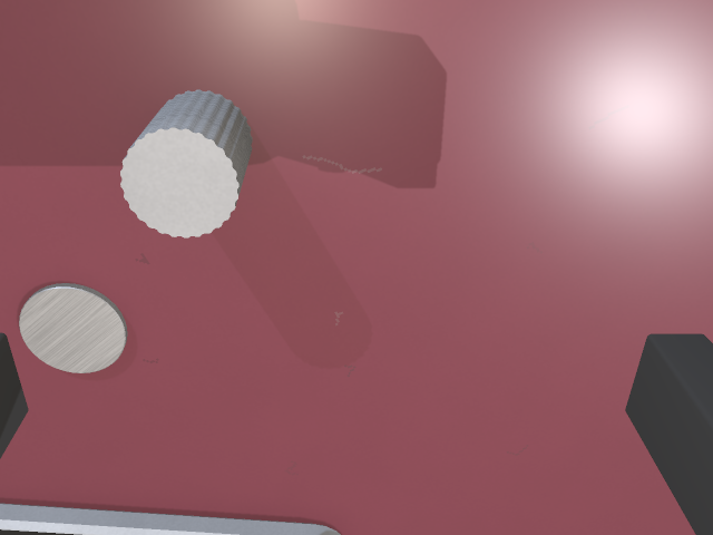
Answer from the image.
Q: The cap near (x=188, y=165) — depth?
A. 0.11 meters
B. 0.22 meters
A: A.
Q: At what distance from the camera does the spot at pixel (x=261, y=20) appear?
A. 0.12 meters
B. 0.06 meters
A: A.
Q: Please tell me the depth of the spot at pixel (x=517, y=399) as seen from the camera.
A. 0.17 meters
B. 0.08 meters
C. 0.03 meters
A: A.
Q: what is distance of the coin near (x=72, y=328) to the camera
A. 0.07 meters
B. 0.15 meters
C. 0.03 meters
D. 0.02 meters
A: B.
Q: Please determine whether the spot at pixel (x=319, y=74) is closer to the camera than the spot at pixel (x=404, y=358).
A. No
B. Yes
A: B.
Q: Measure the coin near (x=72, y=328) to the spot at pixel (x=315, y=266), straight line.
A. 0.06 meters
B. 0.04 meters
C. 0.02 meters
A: A.
